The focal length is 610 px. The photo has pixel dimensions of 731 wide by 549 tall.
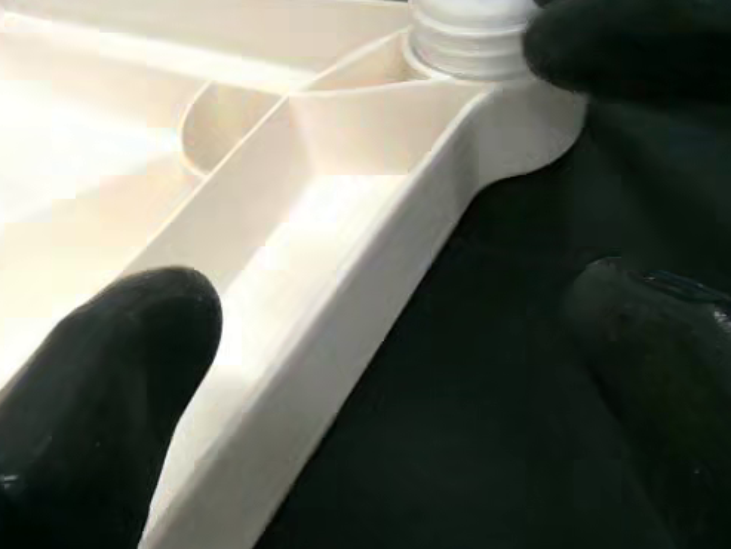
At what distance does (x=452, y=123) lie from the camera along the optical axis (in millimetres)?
167

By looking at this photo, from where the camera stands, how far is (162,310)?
0.081 meters

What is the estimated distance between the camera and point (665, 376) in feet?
0.246

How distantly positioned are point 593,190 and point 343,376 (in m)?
0.105

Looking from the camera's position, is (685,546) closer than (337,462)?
Yes

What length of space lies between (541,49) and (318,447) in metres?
0.105

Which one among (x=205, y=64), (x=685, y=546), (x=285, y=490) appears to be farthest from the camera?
(x=205, y=64)

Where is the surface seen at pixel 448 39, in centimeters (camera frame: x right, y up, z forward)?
(2.4, 6.7, 16.9)

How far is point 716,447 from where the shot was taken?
0.218 ft

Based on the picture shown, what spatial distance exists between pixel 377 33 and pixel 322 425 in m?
0.139

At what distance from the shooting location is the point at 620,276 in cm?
9.1

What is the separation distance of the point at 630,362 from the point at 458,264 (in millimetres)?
106

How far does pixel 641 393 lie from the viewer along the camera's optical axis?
80 millimetres

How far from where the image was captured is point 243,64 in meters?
0.259

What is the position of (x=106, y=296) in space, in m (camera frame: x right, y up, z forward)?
(-0.035, -0.003, 0.080)

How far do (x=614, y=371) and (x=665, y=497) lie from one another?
0.68 inches

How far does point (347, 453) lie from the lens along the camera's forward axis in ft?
0.495

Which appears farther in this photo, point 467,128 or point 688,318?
point 467,128

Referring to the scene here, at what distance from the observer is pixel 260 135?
18.9cm

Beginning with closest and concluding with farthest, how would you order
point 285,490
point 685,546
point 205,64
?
point 685,546
point 285,490
point 205,64

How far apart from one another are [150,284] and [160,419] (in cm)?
2.0

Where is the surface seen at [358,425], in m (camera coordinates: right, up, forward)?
(-0.002, -0.038, 0.155)
